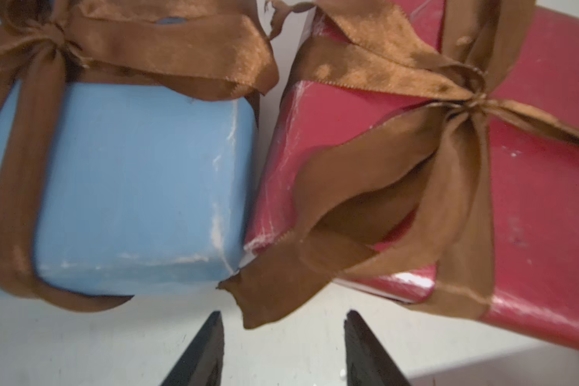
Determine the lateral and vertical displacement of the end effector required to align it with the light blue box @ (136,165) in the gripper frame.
4.6 cm to the left; 4.6 cm up.
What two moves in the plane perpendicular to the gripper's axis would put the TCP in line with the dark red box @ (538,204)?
10.1 cm to the right; 3.3 cm up.
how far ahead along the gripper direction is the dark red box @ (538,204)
1.7 cm.
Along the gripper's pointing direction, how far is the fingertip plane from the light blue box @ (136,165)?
2.1 cm.
